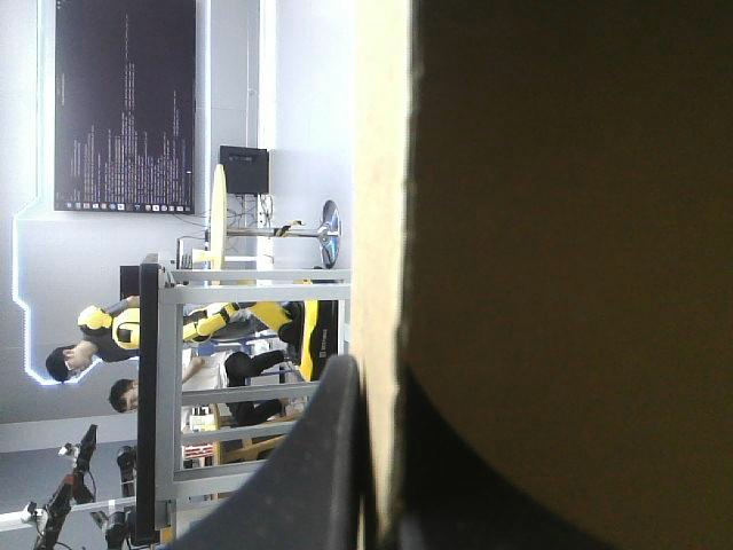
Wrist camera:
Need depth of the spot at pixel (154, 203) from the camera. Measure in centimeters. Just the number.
528.2
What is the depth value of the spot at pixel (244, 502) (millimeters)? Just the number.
68
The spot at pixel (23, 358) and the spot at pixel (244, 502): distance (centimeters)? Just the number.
589.9
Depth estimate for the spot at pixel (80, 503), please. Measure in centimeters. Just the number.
194.8
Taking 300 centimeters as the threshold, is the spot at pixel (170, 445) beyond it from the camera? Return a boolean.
false
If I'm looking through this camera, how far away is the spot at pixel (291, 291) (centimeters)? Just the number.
167.0
